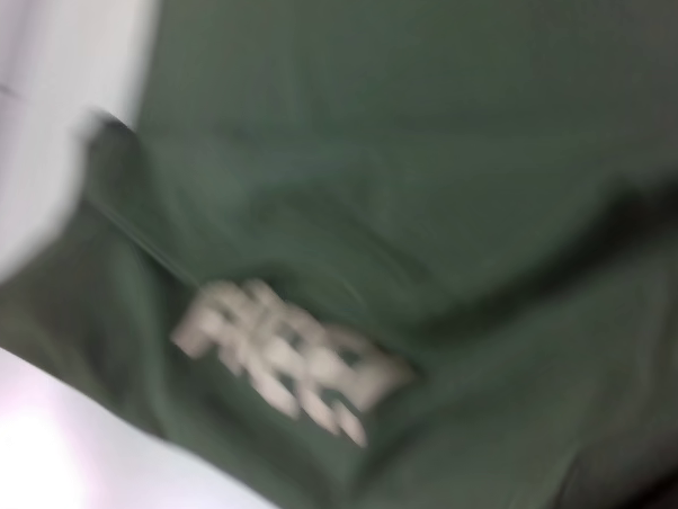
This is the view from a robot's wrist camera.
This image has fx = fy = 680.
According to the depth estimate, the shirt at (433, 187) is 341 mm from the camera.
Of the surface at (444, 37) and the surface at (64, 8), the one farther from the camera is the surface at (64, 8).
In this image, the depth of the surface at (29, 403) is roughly 614 mm.
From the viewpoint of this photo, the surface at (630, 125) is 275 mm away.
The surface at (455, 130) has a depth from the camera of 342 mm.
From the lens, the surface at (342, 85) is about 406 mm away.
